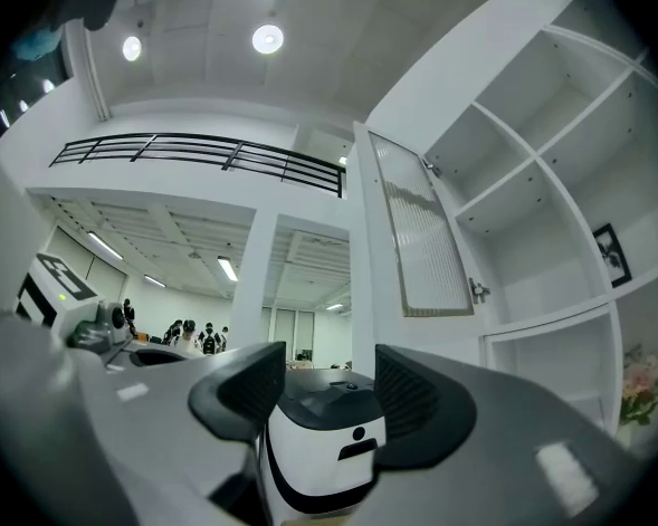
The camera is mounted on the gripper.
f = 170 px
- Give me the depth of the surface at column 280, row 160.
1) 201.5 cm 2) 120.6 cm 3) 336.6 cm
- 1
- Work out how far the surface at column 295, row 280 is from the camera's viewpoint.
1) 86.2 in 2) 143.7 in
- 2
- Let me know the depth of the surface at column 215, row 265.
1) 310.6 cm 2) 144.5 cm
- 1
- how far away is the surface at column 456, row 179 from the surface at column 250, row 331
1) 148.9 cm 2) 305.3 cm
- 1
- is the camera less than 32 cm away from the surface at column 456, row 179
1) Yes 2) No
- 2
